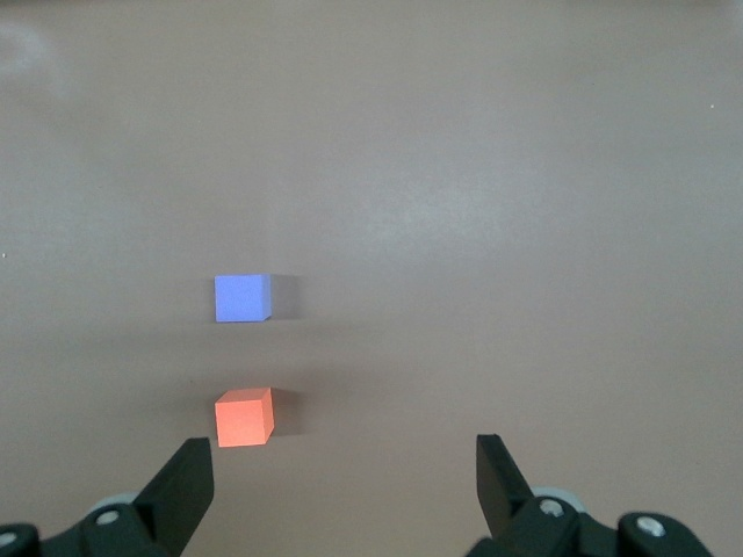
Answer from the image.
Compared to the orange block seen at (244, 411), which way vertically is the blue block seen at (240, 295) in the image, down or up?
=> up
Is the width of the orange block seen at (244, 411) smaller than 16 cm?
=> yep
Based on the photo, is the blue block seen at (240, 295) too wide to grip with fingers that open to 16 cm?
=> nope
